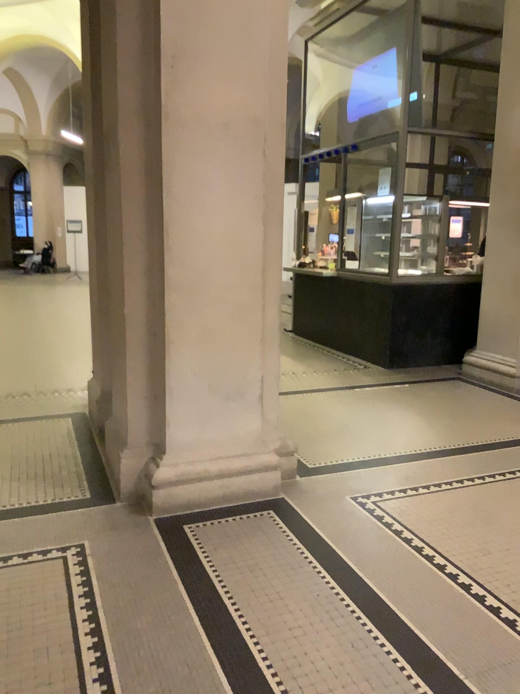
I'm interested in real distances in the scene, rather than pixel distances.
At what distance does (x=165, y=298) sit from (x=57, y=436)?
1.69 m

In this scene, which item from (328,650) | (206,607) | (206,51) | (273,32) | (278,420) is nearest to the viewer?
(328,650)

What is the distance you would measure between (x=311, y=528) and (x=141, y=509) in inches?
34.5

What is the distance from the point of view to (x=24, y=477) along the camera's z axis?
3322 mm

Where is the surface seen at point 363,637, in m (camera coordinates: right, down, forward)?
(0.37, 1.06, 2.05)

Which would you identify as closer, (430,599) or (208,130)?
(430,599)

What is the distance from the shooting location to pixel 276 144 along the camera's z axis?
3072 mm

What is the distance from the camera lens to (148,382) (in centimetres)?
307

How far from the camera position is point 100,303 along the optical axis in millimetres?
3850

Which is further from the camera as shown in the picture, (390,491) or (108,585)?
(390,491)

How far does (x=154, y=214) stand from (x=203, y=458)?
1.28 meters

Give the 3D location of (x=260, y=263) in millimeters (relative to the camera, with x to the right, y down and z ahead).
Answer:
(6, -411, 3109)

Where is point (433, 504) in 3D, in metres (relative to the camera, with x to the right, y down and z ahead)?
(0.93, 0.87, 3.06)

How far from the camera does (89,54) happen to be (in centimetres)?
378

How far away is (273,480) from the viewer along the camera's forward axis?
3174 millimetres

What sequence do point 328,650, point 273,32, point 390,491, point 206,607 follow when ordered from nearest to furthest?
point 328,650, point 206,607, point 273,32, point 390,491

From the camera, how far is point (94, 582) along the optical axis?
2.33 m

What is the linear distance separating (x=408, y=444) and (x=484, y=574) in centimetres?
157

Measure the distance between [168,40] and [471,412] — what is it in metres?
3.58

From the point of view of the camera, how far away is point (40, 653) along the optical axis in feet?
6.33

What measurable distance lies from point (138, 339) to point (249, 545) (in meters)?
1.17

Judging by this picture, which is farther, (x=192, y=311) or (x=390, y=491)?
(x=390, y=491)

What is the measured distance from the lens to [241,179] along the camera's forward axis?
9.57 feet
